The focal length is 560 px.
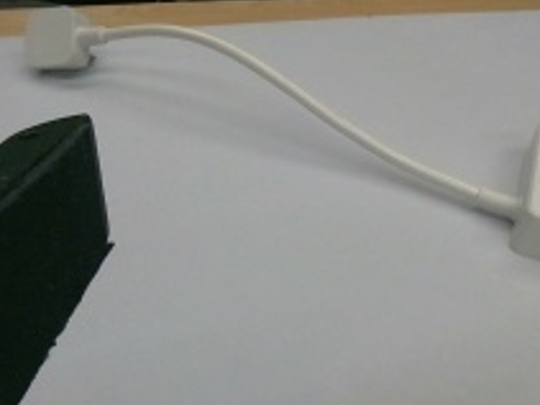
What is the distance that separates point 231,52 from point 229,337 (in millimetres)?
163

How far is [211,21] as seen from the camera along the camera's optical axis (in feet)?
1.57

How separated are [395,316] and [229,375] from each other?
0.07 meters

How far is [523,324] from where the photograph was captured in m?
0.23

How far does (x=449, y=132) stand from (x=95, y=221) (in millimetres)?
284

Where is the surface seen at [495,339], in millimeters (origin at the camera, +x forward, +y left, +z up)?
(219, -90, -55)

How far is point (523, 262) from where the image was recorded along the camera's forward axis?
0.826 ft

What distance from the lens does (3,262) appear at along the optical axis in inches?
2.76

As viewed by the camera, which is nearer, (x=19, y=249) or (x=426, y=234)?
(x=19, y=249)

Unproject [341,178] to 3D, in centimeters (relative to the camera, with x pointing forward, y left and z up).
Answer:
(29.7, -3.9, 1.3)

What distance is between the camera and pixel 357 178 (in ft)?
0.98

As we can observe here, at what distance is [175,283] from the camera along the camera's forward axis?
23.8cm

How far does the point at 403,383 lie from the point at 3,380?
16.2 cm

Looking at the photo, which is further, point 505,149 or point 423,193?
point 505,149

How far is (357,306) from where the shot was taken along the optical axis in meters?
0.23

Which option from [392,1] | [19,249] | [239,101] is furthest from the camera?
[392,1]

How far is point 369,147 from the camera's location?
0.29m

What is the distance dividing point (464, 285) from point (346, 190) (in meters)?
0.08

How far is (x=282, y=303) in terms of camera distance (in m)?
0.23

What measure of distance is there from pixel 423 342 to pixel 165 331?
100mm

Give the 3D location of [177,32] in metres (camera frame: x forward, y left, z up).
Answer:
(0.322, 0.053, 0.099)

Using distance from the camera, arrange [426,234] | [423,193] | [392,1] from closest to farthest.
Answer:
1. [426,234]
2. [423,193]
3. [392,1]

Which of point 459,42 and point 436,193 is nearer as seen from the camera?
point 436,193
